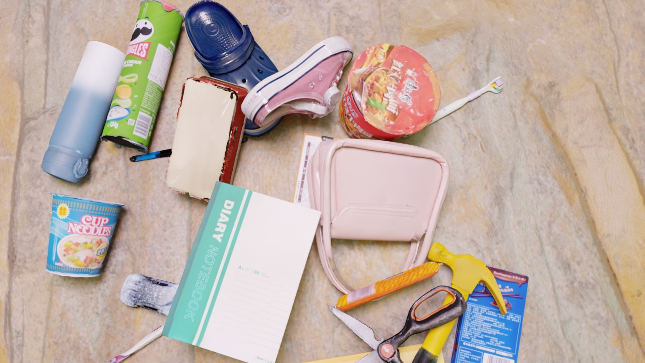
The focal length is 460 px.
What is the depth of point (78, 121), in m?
0.684
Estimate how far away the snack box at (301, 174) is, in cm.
71.6
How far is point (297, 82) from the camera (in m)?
0.643
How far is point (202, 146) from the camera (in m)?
0.629
